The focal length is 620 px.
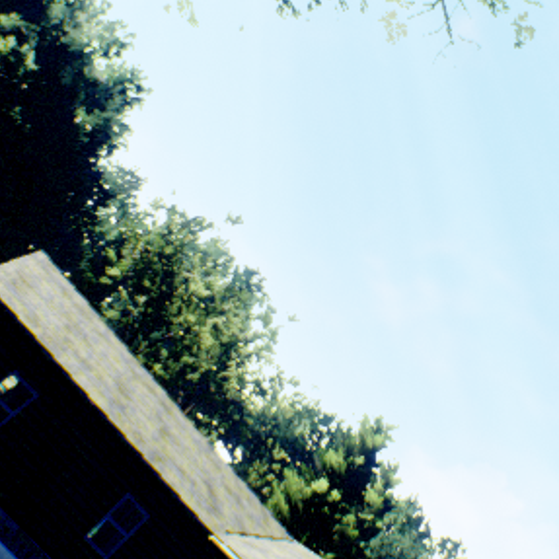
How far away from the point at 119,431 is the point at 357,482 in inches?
1909

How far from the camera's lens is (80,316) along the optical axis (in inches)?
929

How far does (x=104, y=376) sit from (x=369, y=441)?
1895 inches

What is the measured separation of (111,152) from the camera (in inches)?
3025

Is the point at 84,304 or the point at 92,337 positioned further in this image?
the point at 84,304

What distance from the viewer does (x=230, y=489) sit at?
81.6 feet

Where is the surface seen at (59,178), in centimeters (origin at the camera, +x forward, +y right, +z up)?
(6685, -2176, 1076)

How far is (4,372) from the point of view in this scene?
19.7m

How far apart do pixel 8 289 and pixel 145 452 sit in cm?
615

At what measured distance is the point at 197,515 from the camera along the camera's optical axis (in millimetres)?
20048

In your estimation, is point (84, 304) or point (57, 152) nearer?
point (84, 304)

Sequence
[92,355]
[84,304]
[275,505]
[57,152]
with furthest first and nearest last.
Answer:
1. [57,152]
2. [275,505]
3. [84,304]
4. [92,355]

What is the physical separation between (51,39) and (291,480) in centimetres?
5576

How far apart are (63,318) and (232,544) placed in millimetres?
8867

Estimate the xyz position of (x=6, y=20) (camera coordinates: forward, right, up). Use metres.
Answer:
(67.91, -28.03, 27.57)

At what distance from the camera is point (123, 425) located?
65.2 ft

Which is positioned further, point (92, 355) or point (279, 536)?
point (279, 536)

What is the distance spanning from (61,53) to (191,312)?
37778 mm

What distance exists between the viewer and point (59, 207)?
69.1m

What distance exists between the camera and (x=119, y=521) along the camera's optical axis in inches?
1126

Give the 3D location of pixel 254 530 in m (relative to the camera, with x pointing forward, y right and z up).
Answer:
(23.86, -0.66, -8.80)

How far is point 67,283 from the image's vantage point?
2497cm

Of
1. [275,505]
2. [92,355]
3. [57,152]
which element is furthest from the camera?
[57,152]
